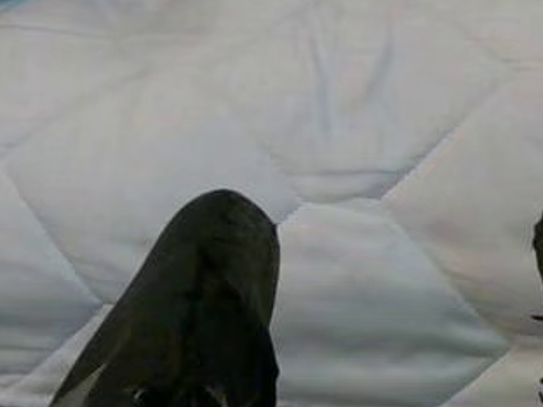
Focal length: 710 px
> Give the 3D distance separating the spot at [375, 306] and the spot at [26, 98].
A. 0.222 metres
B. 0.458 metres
A. 0.222 metres
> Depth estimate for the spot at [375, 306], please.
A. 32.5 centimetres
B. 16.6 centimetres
A. 32.5 centimetres
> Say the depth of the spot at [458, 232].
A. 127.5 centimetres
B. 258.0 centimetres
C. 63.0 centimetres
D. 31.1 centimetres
D. 31.1 centimetres
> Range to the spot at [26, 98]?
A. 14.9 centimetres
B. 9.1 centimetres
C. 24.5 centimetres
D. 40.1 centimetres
D. 40.1 centimetres
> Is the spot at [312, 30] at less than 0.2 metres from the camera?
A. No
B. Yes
A. No
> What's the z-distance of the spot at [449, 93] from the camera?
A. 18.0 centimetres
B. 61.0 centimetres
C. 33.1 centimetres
C. 33.1 centimetres
